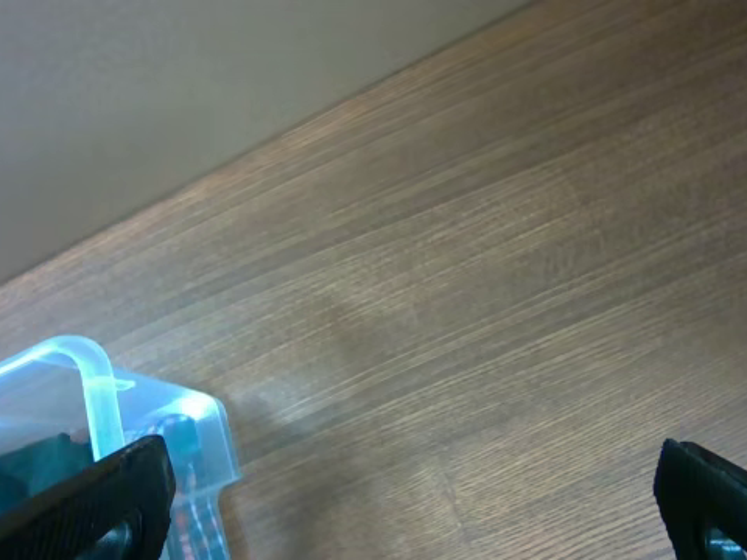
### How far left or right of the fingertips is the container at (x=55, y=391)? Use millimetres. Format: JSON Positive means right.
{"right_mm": -211}

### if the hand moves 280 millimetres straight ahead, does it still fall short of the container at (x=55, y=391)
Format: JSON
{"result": false}

